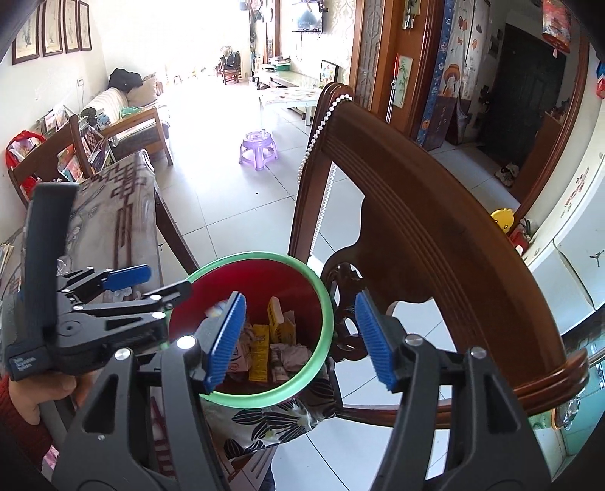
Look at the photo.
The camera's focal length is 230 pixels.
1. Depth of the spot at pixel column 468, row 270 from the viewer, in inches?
5.6
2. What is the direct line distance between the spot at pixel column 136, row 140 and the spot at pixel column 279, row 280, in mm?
2037
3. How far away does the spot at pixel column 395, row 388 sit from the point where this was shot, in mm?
61
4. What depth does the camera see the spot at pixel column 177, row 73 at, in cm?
355.2
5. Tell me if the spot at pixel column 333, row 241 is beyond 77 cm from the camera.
Yep
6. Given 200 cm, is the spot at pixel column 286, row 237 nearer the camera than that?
Yep
